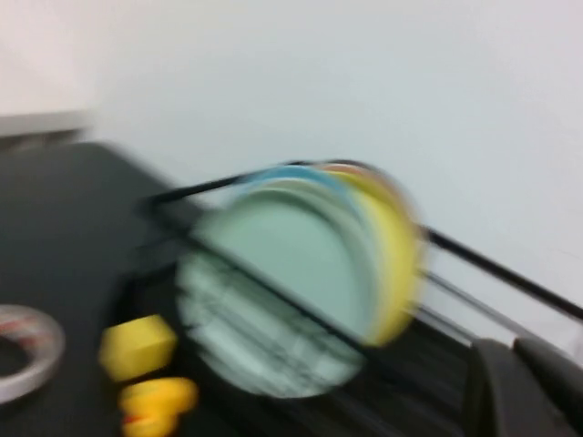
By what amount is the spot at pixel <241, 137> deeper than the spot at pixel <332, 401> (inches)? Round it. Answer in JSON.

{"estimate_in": 13}

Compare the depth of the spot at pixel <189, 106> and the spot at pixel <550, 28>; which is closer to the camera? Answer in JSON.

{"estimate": "spot at pixel <550, 28>"}

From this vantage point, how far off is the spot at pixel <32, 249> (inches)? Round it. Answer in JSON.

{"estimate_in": 22}

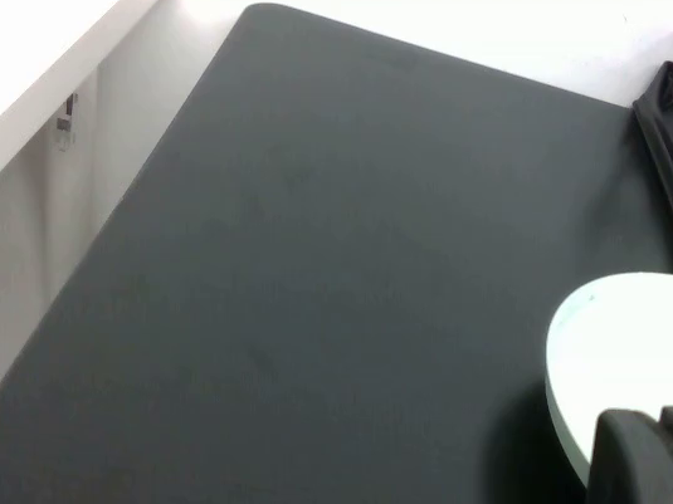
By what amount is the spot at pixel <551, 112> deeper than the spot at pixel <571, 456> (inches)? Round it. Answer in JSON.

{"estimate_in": 12}

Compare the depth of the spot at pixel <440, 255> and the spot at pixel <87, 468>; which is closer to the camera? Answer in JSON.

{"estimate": "spot at pixel <87, 468>"}

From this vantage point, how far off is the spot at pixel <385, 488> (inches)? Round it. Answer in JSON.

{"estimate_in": 11}

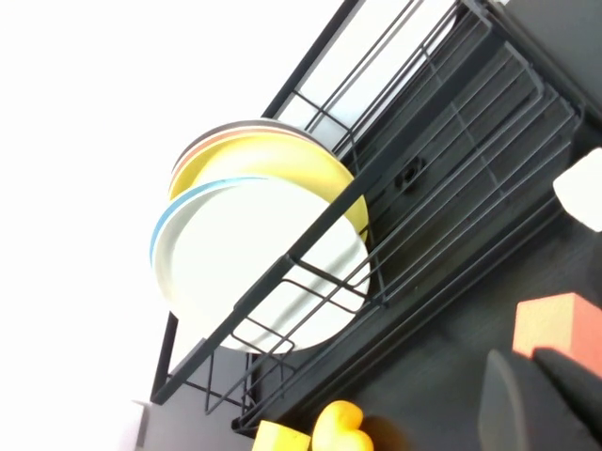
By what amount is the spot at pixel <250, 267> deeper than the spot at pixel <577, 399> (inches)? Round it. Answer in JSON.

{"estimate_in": 16}

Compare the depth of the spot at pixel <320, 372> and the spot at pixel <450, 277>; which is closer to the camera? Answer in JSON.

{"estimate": "spot at pixel <450, 277>"}

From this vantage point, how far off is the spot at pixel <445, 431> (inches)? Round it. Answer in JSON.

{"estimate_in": 13}

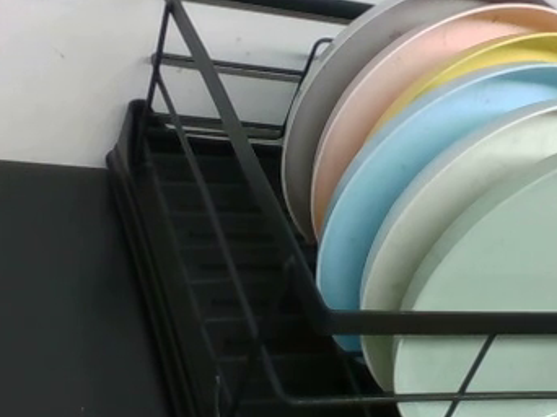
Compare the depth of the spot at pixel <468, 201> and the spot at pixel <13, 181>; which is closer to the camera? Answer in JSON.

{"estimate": "spot at pixel <468, 201>"}

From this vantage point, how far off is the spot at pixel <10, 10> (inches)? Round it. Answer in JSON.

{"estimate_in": 23}

